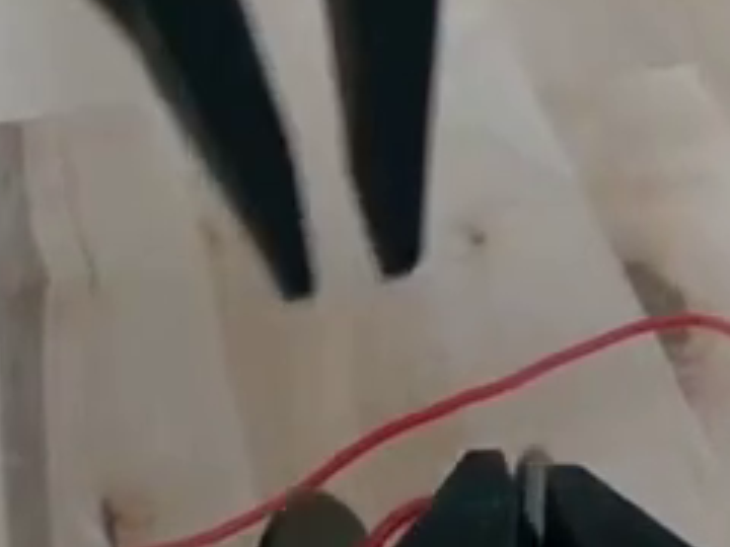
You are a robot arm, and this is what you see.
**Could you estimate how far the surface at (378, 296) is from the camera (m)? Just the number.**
0.190

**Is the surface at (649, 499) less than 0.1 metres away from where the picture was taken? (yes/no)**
no

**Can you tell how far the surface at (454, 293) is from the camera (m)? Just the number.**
0.190

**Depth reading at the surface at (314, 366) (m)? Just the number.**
0.181

